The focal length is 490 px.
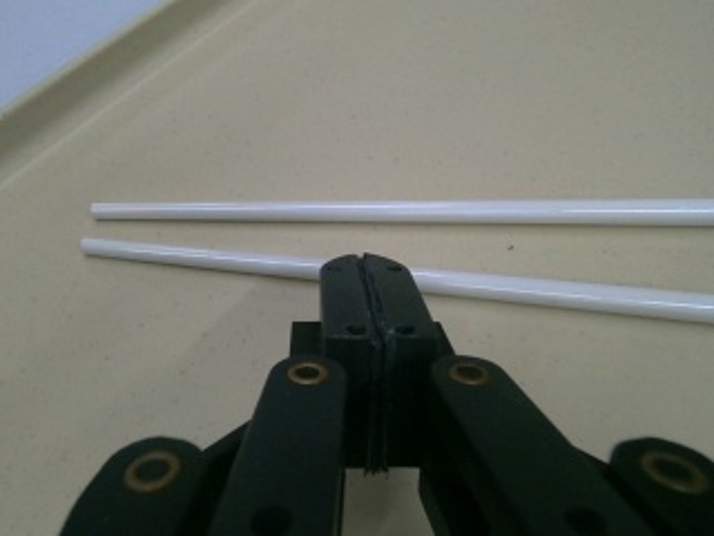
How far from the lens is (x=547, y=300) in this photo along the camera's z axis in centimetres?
12.5

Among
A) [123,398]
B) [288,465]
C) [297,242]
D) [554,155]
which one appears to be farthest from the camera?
[554,155]

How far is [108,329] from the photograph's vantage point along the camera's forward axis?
0.11 metres

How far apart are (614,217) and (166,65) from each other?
0.453 ft

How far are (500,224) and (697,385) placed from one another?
5.8cm

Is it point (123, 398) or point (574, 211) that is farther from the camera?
point (574, 211)

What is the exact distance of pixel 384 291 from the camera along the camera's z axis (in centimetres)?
8.4

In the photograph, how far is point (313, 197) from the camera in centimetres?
13.1

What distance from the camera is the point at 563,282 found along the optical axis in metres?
0.13

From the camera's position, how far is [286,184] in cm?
13.2

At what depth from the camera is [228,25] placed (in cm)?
15.6

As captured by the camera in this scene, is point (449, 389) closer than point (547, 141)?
Yes

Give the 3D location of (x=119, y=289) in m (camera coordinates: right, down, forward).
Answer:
(-0.059, 0.005, 0.114)

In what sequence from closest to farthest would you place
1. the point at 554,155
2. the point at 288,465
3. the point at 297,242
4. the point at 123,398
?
1. the point at 288,465
2. the point at 123,398
3. the point at 297,242
4. the point at 554,155

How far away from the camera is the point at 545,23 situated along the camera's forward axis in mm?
170

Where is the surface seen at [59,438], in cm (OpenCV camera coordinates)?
(-6.5, 3.7, 9.9)

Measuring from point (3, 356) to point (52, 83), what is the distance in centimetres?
7.5

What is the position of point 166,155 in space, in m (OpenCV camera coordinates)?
(-0.054, -0.032, 0.132)

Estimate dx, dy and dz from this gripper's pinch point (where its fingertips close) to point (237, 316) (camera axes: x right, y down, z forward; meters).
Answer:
(-0.027, 0.004, 0.001)

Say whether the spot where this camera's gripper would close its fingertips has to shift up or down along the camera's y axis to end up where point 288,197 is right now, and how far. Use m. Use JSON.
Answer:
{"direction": "up", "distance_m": 0.027}

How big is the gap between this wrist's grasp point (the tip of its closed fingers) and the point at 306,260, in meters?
0.02

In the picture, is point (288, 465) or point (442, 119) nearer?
point (288, 465)

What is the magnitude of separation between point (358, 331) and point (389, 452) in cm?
1.9

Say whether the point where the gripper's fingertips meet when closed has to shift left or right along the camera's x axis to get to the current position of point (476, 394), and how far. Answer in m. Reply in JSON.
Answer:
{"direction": "right", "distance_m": 0.017}

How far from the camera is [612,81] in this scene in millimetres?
161

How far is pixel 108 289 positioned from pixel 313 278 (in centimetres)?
5.1

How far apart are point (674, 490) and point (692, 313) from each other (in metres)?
0.09
